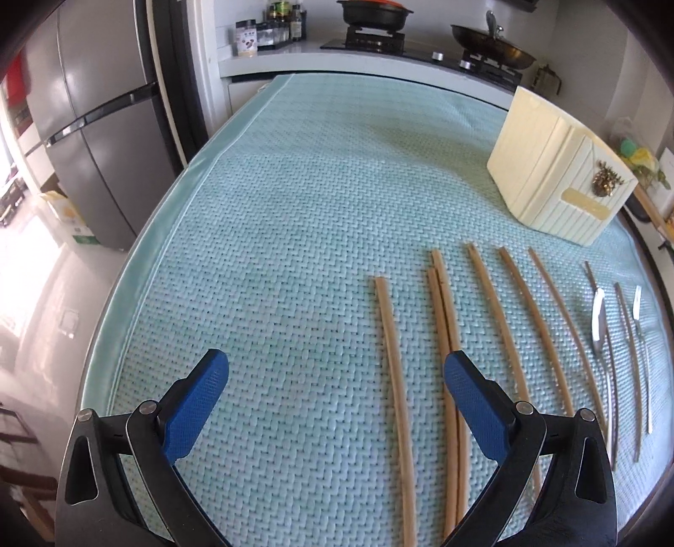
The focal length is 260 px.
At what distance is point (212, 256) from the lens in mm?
178

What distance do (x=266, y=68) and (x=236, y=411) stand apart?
2.248 ft

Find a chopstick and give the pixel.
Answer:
[394, 379]

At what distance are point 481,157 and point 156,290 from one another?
400 millimetres

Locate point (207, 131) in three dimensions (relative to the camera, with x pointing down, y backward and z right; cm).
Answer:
(-39.4, -55.1, -33.7)

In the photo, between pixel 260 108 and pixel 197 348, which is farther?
pixel 260 108

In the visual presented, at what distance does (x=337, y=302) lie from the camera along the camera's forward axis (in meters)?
0.163

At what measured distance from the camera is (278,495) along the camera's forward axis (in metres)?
0.098

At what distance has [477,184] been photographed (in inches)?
9.70

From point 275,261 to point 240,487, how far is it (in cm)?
14.6

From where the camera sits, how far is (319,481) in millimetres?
104

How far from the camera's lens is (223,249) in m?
0.182

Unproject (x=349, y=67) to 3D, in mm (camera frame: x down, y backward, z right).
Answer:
(-492, -457, 34)

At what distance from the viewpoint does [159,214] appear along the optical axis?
20.2 cm

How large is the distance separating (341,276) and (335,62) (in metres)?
0.573

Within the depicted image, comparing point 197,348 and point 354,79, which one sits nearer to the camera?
point 197,348

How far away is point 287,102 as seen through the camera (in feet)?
1.159

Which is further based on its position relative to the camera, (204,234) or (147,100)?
(147,100)
